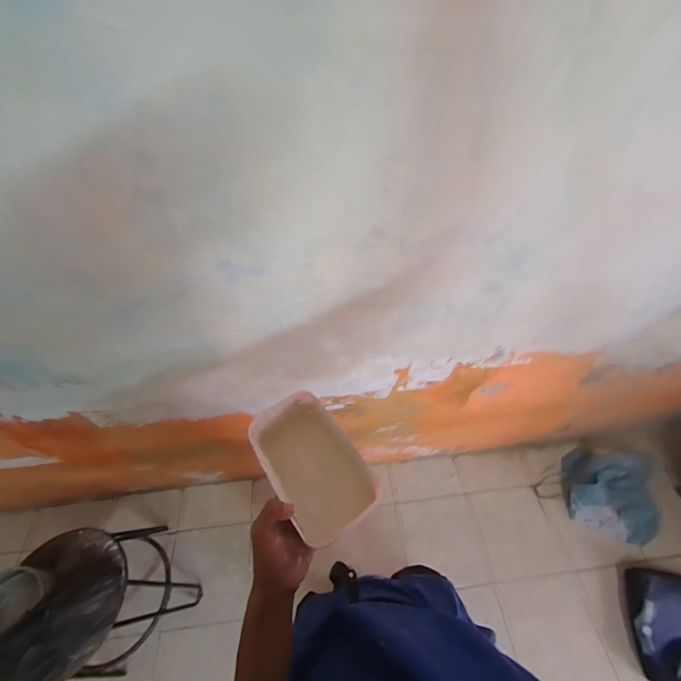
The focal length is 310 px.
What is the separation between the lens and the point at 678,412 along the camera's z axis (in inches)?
51.09

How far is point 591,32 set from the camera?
272mm

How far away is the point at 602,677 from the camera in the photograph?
1.054m

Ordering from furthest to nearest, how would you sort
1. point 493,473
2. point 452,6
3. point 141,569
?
1. point 493,473
2. point 141,569
3. point 452,6

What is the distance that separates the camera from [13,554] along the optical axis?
122.6cm

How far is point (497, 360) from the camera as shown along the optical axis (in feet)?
2.473

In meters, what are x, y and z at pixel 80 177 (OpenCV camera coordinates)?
(-0.274, -0.172, 0.331)

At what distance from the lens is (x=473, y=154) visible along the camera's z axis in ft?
1.143

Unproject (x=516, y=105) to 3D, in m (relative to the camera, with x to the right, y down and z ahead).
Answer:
(0.176, -0.235, 0.314)

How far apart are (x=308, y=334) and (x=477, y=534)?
48.12 inches

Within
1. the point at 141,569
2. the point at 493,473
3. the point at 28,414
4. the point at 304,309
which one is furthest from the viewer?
the point at 493,473

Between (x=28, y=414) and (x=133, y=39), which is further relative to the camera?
(x=28, y=414)

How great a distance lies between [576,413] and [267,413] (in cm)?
133.4

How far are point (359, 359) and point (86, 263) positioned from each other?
471mm

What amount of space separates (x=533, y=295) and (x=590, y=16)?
37.2 cm

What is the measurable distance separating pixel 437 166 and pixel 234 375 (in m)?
0.538

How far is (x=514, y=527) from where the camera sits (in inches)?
50.31

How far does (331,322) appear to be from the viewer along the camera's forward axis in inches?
22.05

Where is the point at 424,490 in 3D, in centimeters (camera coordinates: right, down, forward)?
(36.1, 64.9, 136.0)

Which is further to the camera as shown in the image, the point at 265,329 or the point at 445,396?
the point at 445,396

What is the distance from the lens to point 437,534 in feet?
4.230

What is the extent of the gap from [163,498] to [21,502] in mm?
515

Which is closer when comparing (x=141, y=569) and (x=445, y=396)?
(x=445, y=396)
